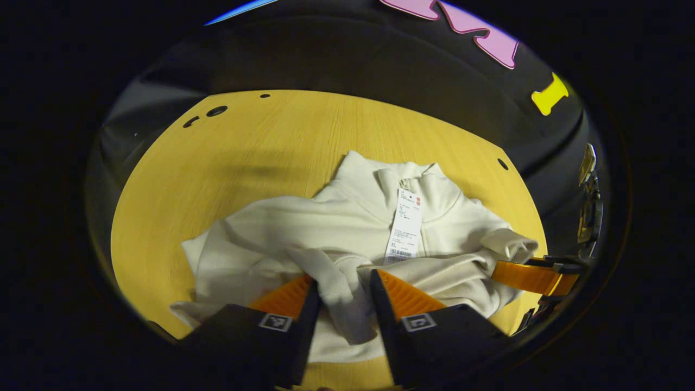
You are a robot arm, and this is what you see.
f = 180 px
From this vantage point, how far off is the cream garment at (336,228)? about 183 millimetres
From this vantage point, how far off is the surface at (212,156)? about 212 millimetres
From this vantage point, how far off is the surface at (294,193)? about 204 millimetres
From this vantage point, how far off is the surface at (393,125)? about 334 millimetres
